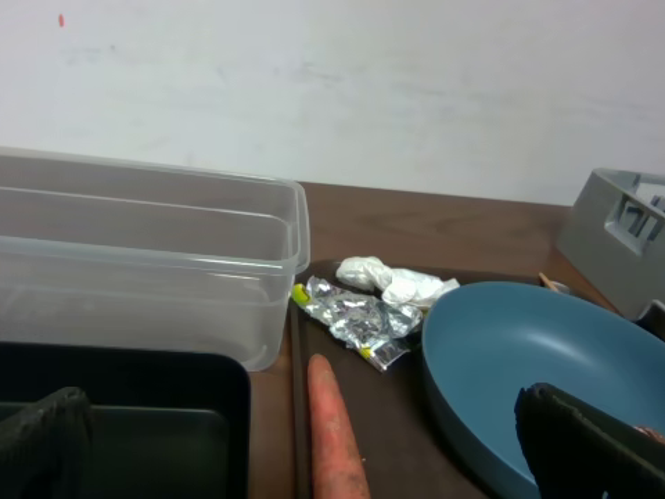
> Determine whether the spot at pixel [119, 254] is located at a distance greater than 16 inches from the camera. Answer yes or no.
No.
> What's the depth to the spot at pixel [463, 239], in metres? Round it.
Maybe 0.55 metres.
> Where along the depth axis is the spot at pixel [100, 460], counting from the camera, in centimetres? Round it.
The depth is 24 centimetres.
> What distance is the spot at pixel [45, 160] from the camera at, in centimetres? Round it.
Approximately 34 centimetres.
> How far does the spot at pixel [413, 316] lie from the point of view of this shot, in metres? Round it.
About 0.36 metres.
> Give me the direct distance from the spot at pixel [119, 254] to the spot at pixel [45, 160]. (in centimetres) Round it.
Estimated: 17 centimetres.
